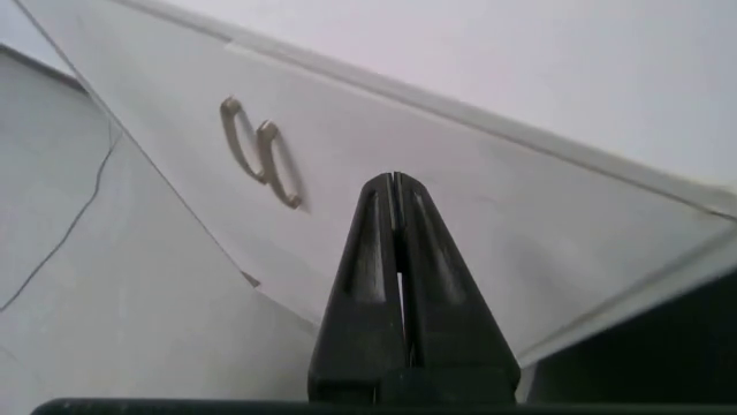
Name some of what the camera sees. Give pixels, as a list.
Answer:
- handles [264, 156]

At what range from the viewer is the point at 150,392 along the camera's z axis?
0.881 m

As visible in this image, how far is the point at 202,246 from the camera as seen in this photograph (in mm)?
1014

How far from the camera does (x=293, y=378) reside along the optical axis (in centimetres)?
86.0
